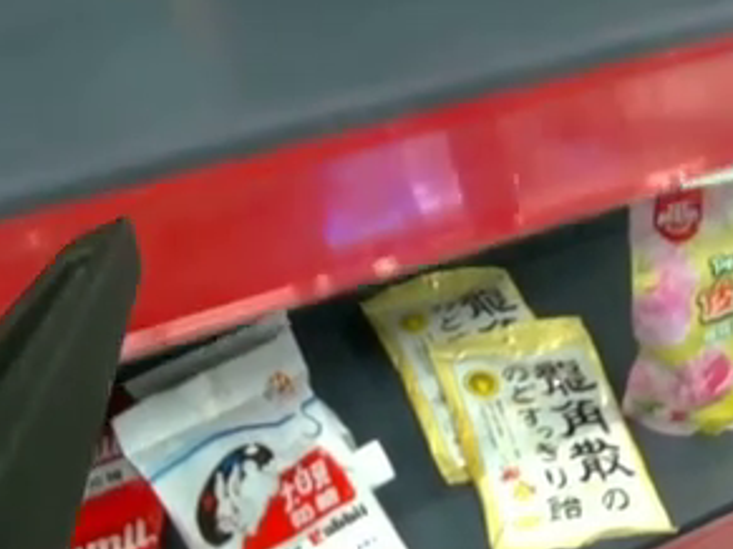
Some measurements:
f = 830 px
Estimate depth: the spot at pixel (709,381).
=> About 23.0 inches
Of the spot at pixel (192,487) and the spot at pixel (1,132), which is a longer way from the camera?
=> The spot at pixel (192,487)
How far away does the pink-green pouch located at (716,300) sit from the point where this was shot?
=> About 21.8 inches
Can you tell me which is farther away, the white packet located at (263,502) or the spot at pixel (510,308)?
=> The spot at pixel (510,308)
